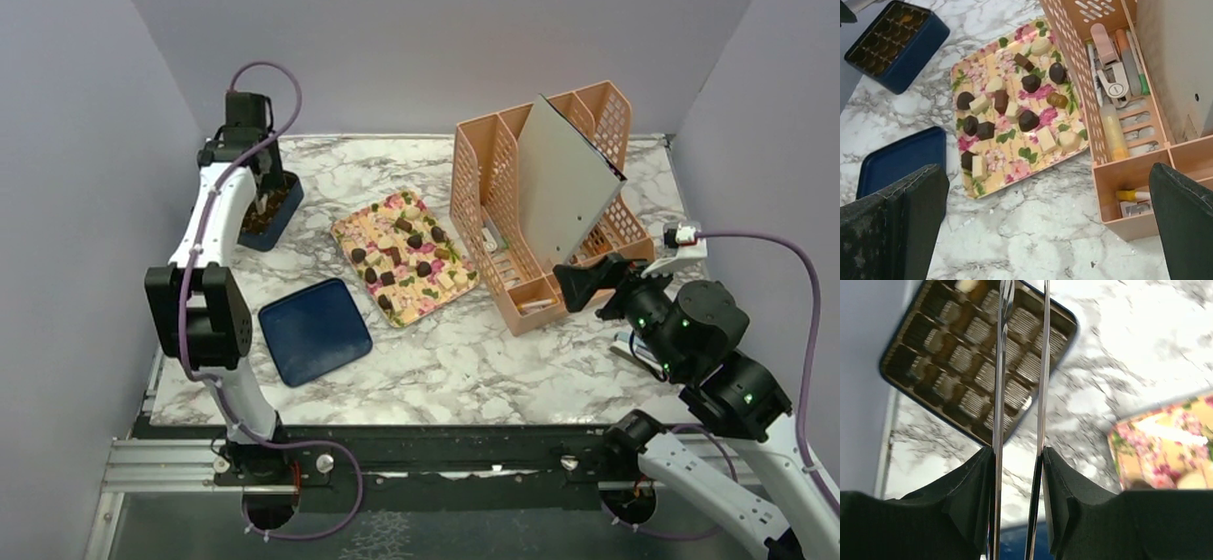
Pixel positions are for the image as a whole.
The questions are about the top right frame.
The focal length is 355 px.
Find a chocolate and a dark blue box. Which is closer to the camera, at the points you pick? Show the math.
Chocolate: at (1029, 120), depth ~ 54.0 cm
Dark blue box: at (895, 42), depth ~ 75.0 cm
Comparison: 54.0 < 75.0
Closer: chocolate
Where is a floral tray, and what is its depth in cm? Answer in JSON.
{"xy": [1008, 165], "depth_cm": 53.6}
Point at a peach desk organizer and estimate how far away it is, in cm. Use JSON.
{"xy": [1202, 151], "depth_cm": 37.2}
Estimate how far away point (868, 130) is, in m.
0.721
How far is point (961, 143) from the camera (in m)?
0.584
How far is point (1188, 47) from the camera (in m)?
0.342
